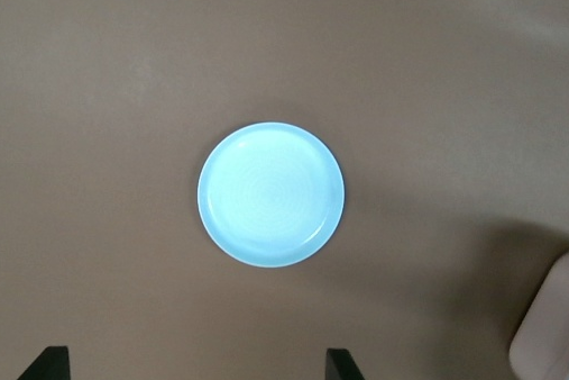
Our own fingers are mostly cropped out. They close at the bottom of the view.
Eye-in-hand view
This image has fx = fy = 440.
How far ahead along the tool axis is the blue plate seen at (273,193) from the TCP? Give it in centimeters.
Roughly 40.8cm.
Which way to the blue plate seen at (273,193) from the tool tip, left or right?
Right.
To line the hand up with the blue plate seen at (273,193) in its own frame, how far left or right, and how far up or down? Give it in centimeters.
Right 7.3cm and up 4.5cm.
